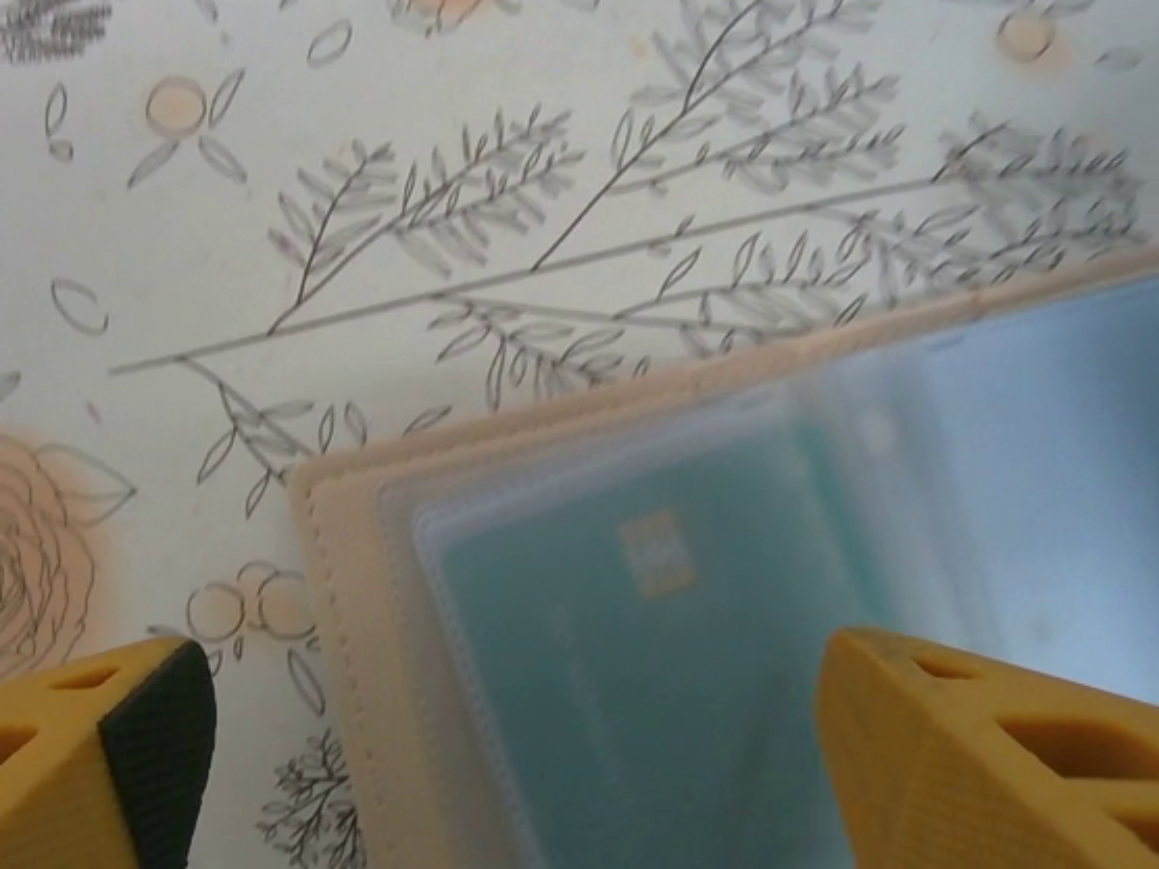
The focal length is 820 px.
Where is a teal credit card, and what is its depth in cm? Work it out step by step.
Position in the image: (640, 624)
Edge pixels: (481, 725), (882, 614)
Size in the image = sqrt((882 - 481)^2 + (725 - 614)^2) = 416 px
True size ≈ 5.8 cm
Distance from the camera = focal length * true size / size in the image = 820 * 5.8 / 416 = 11.4 cm
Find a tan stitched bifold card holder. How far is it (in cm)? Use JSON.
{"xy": [428, 797], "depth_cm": 11.3}
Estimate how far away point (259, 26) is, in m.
0.128
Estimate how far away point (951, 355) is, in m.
0.120
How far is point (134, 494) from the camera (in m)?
0.119
